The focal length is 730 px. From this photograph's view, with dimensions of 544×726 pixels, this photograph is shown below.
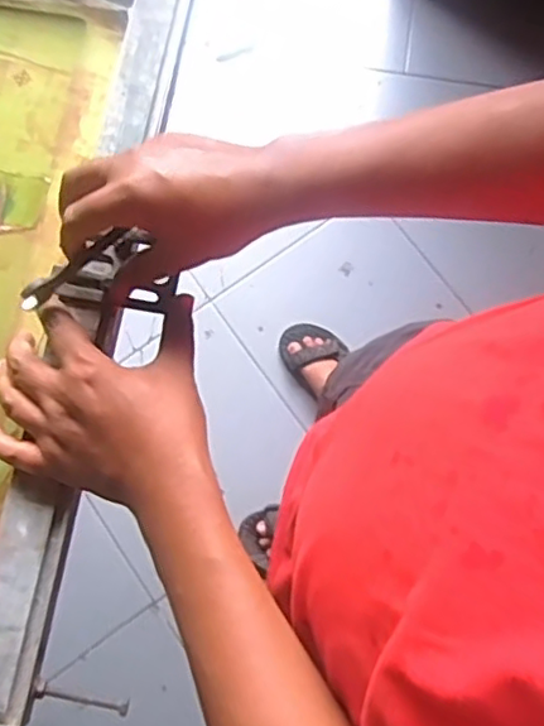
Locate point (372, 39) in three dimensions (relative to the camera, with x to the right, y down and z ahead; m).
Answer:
(0.224, -0.727, 1.603)

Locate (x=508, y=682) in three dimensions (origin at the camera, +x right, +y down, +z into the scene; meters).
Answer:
(0.070, 0.095, 0.232)

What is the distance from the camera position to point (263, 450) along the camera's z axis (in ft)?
4.679

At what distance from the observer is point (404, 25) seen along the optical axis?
1.633 m

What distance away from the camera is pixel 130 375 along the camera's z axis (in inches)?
16.60

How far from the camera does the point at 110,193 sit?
0.388m

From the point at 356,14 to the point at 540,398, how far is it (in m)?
1.540

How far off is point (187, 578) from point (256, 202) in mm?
202

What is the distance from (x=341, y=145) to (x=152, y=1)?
0.212m

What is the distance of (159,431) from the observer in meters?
0.403

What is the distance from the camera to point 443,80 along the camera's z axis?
5.431ft

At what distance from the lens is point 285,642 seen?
1.183 feet

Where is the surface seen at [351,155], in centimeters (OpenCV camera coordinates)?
(4.2, -11.2, 38.9)

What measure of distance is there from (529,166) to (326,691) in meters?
0.270

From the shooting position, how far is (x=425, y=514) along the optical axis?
295 millimetres

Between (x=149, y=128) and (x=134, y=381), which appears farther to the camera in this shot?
(x=149, y=128)

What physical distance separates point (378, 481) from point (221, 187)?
0.179m

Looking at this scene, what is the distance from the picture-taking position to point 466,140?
14.61 inches

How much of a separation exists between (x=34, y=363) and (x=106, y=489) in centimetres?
8.6
